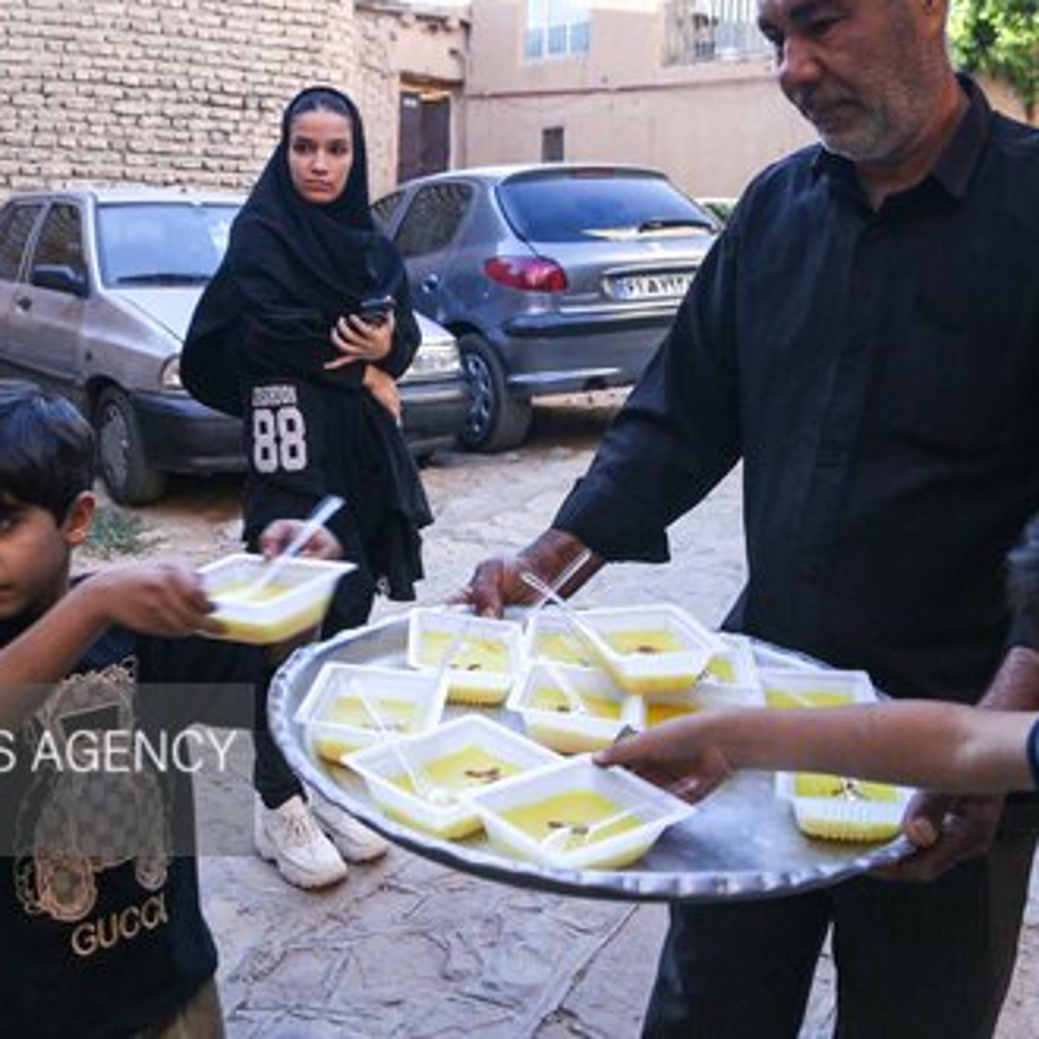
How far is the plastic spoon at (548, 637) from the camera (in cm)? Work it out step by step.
Edges: (545, 583), (528, 717)
Real size across the view: about 20.2 cm
Size in the image = sqrt((545 - 528)^2 + (717 - 583)^2) = 135 px
Focal length: about 1460 px
Depth = focal length * real size / size in the image = 1460 * 20.2 / 135 = 218.5 cm
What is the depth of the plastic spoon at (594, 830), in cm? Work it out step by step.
Edges: (547, 835), (641, 823)
Real size across the view: about 9.7 cm
Size in the image = sqrt((641 - 547)^2 + (835 - 823)^2) = 95 px
Depth = focal length * real size / size in the image = 1460 * 9.7 / 95 = 149.1 cm
